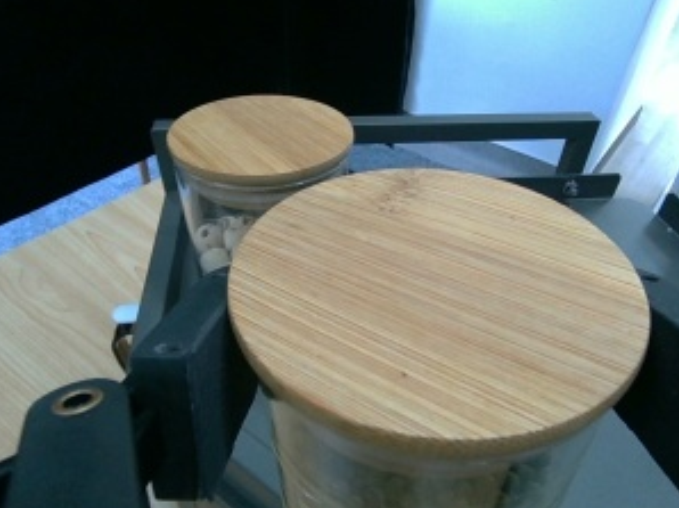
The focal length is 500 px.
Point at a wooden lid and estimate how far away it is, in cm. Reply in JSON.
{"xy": [438, 304], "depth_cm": 6.4}
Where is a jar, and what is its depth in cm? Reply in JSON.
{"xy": [256, 144], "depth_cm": 17.3}
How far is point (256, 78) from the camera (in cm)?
141.2
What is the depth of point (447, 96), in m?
1.796
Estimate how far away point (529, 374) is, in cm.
5.6
